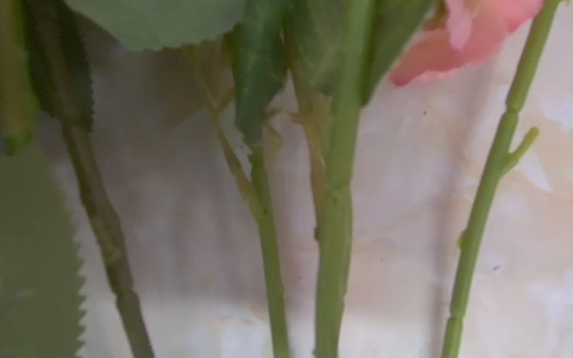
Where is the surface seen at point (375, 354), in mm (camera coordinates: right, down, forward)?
(28, 52, 122)

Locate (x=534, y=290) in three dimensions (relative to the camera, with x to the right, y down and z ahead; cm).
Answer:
(7.7, 3.3, 11.5)

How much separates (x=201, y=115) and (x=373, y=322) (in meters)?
0.08

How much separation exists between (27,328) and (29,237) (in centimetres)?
1.5

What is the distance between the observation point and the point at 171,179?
0.13 metres

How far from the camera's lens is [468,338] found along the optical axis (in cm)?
11.8

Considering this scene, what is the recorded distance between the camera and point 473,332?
11.8cm

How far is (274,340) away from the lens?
0.412ft

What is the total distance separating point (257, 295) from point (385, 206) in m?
0.05

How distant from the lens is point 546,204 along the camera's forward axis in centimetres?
11.4

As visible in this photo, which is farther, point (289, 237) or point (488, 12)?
point (289, 237)

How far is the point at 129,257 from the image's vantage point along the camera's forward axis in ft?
0.43

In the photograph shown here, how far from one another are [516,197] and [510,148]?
1.4cm

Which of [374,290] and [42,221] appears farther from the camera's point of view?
[374,290]

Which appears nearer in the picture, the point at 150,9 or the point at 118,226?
the point at 150,9

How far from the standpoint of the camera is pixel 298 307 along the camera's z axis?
0.407ft

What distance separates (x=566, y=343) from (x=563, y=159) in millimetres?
54

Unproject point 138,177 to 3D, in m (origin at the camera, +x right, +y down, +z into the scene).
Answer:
(-0.043, 0.000, 0.129)

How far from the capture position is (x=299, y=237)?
4.86 inches

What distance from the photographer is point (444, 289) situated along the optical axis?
11.9 cm

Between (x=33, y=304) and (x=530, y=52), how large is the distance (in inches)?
5.30
